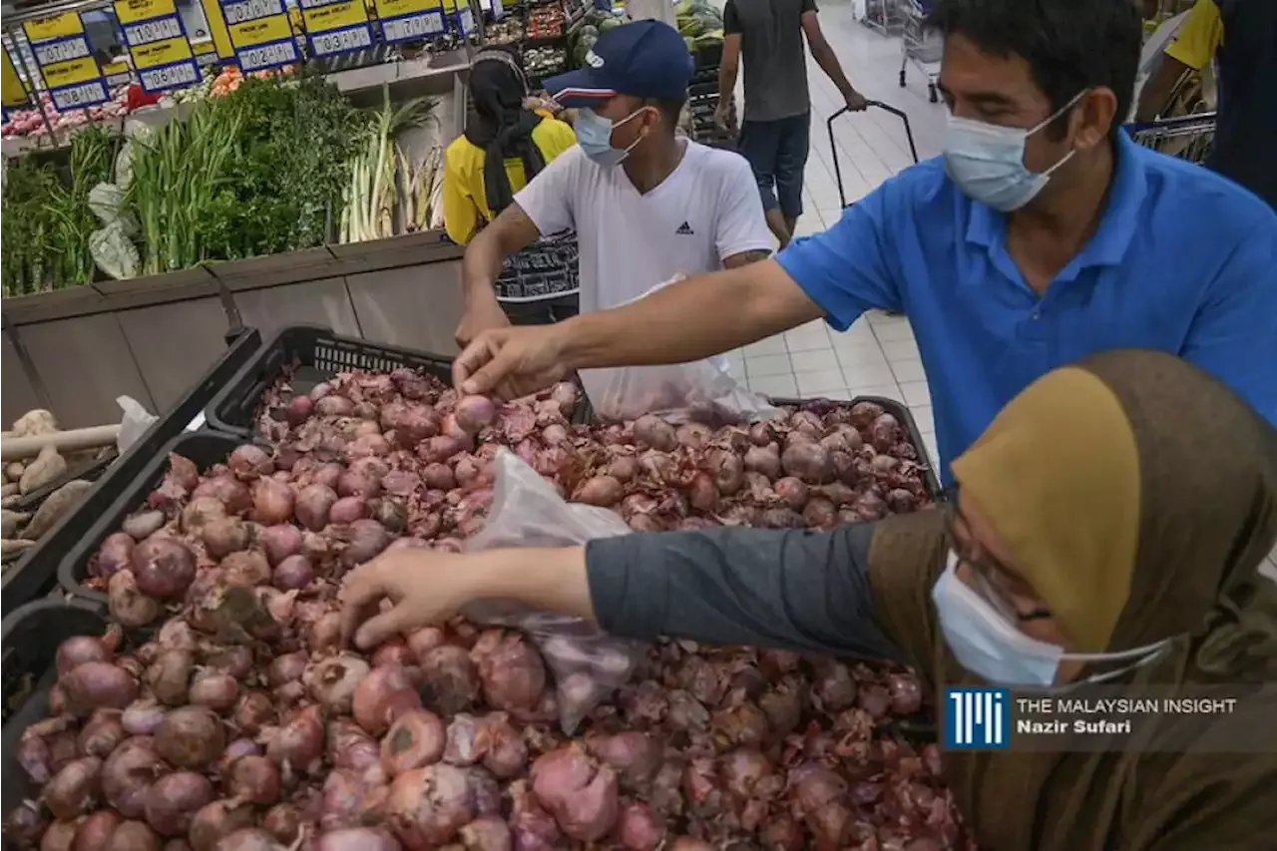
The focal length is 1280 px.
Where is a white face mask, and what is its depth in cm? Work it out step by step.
Location: (1006, 640)
Edges: (936, 610), (1143, 663)
Span in the image = √((1143 − 936)² + (663 − 610)²) = 214 px
Real span ≈ 16.8 cm
Distance from the camera = focal length × real span / span in the image = 1280 × 16.8 / 214 = 100.5 cm
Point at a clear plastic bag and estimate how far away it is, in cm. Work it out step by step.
Location: (552, 631)
Edges: (509, 451), (593, 706)
Span in the image = √((593 − 509)² + (706 − 451)²) = 268 px
Real span ≈ 24.9 cm
Distance from the camera = focal length × real span / span in the image = 1280 × 24.9 / 268 = 118.9 cm
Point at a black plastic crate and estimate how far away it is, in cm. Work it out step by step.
Location: (313, 371)
Edges: (213, 397), (582, 397)
Span in the image = 582 − 213 = 369 px
Real span ≈ 50.6 cm
Distance from the camera = focal length × real span / span in the image = 1280 × 50.6 / 369 = 175.5 cm
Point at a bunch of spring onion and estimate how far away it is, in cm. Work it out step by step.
Location: (387, 178)
Edges: (370, 239), (407, 101)
Span in the image = √((407 − 370)² + (239 − 101)²) = 143 px
Real span ≈ 30.9 cm
Distance from the camera = focal length × real span / span in the image = 1280 × 30.9 / 143 = 276.6 cm
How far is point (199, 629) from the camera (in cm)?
126.2
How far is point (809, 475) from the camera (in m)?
1.428
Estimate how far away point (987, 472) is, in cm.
95.3
